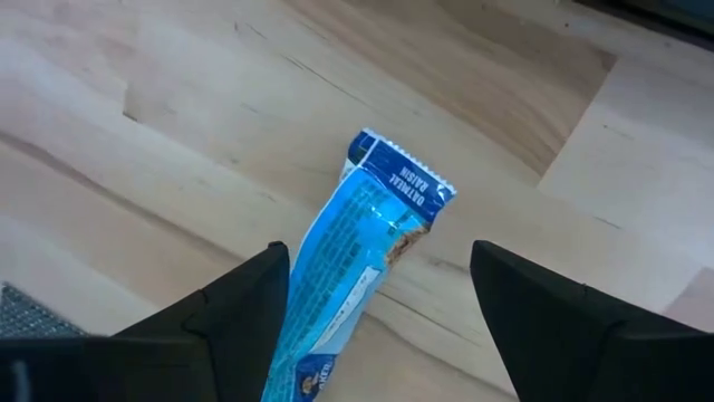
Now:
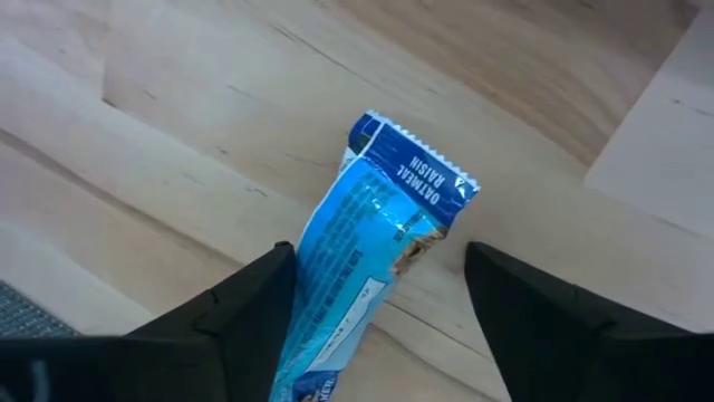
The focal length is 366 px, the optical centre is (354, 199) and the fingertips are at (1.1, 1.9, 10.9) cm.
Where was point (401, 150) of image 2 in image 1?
[392, 161]
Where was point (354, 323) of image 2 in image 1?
[353, 306]
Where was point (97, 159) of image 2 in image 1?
[115, 166]
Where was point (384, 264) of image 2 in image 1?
[379, 254]
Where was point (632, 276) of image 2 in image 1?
[576, 263]
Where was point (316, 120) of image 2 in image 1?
[318, 135]
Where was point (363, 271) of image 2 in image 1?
[362, 260]
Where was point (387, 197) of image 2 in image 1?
[381, 199]
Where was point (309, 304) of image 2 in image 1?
[315, 290]
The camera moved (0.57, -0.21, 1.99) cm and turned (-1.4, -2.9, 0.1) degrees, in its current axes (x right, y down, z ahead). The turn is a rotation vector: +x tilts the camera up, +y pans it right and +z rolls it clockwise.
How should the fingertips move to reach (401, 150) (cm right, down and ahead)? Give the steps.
In image 1: (392, 161)
Lens distortion: small
Corrected for the turn = (392, 161) rotated by (1.4, 2.9, -0.1) degrees = (411, 152)
Disparity in x = 411 - 401 = 10 px
Pixels from centre = 411 - 354 = 57 px
Depth = (focal length * move right - pixels from centre * move ahead) / disparity = (366 * 0.57 - 57 * 1.99) / 10 = (208.62 - 113.43) / 10 = 95.19 / 10 = 9.5 cm
Right of the camera = (x - centre x) * depth / focal length = (401 - 354) * 9.5 / 366 = 1.2 cm
Down from the camera = (y - centre y) * depth / focal length = (150 - 199) * 9.5 / 366 = -1.3 cm
Offset = (right, down, depth) - fingertips = (1.2, -1.3, 9.5) - (1.1, 1.9, 10.9) = (0.1, -3.2, -1.4) cm
If I closed now, would that point be between the fingertips? no
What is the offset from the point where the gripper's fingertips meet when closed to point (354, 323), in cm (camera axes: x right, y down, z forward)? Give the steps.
In image 1: (353, 306)
Lens distortion: small
Corrected for the turn = (353, 306) rotated by (1.4, 2.9, -0.1) degrees = (372, 296)
Disparity in y = 296 - 323 = -27 px
Pixels from centre = 296 - 199 = 97 px
Depth = (focal length * move down - pixels from centre * move ahead) / disparity = (366 * (-0.21) - 97 * 1.99) / (-27) = (-76.86 - 193.03) / (-27) = -269.89 / (-27) = 10.0 cm
Right of the camera = (x - centre x) * depth / focal length = (354 - 354) * 10.0 / 366 = 0.0 cm
Down from the camera = (y - centre y) * depth / focal length = (323 - 199) * 10.0 / 366 = 3.4 cm
Offset = (right, down, depth) - fingertips = (0.0, 3.4, 10.0) - (1.1, 1.9, 10.9) = (-1.1, 1.5, -0.9) cm
If I closed now, would that point be between the fingertips? maybe
